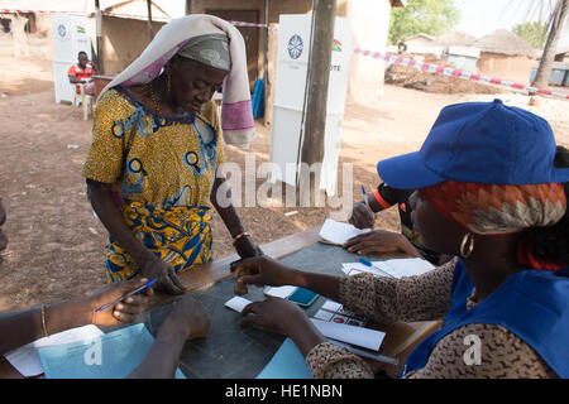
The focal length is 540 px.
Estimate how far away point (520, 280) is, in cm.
92.0
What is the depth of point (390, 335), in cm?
124.3
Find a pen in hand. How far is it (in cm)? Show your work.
Position in the image: (128, 294)
Edge pixels: (97, 311), (157, 279)
Apparent size = sqrt((157 - 97)**2 + (311 - 279)**2) = 68 px
Real size ~ 15.4 cm
Depth = focal length * real size / apparent size = 540 * 15.4 / 68 = 122.3 cm
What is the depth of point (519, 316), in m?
0.880
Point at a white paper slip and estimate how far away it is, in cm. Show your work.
Position in the image: (30, 350)
Edge pixels: (12, 364), (96, 327)
Apparent size = sqrt((96 - 12)**2 + (364 - 327)**2) = 92 px
Real size ~ 18.4 cm
Depth = focal length * real size / apparent size = 540 * 18.4 / 92 = 108.0 cm
